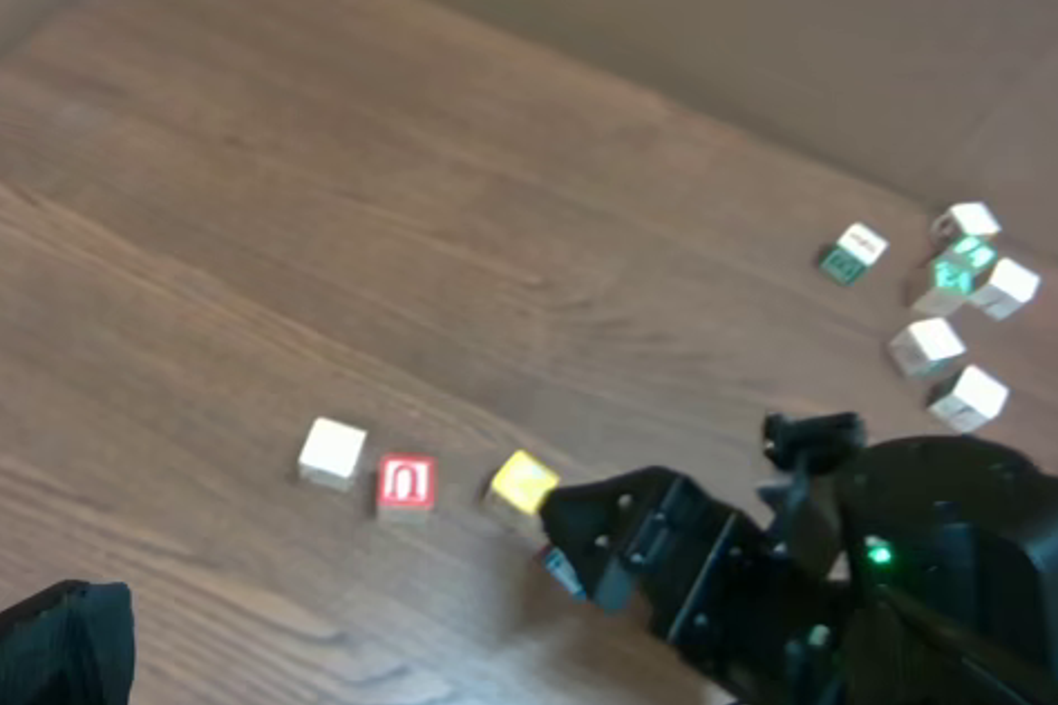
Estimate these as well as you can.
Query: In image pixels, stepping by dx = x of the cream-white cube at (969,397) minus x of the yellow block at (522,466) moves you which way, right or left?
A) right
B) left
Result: A
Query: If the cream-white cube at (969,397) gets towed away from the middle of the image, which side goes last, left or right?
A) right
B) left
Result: B
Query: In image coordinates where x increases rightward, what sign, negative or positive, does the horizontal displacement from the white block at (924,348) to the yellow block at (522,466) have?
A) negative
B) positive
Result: A
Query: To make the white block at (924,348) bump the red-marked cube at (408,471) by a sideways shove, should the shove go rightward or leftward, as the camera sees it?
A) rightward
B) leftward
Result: B
